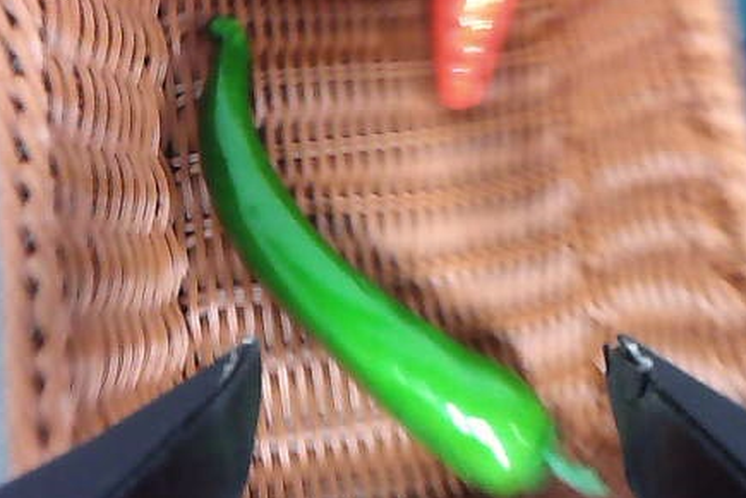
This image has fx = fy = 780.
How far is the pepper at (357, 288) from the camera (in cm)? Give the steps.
Actual span ≈ 15.2 cm
Edge pixels: (204, 96), (522, 493)
Apparent span = √((522 − 204)² + (493 − 96)²) = 509 px
Depth = focal length × actual span ÷ apparent span = 780 × 15.2 ÷ 509 = 23.3 cm
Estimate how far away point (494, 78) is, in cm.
28.0
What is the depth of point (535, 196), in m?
0.274
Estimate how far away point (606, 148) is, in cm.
26.3
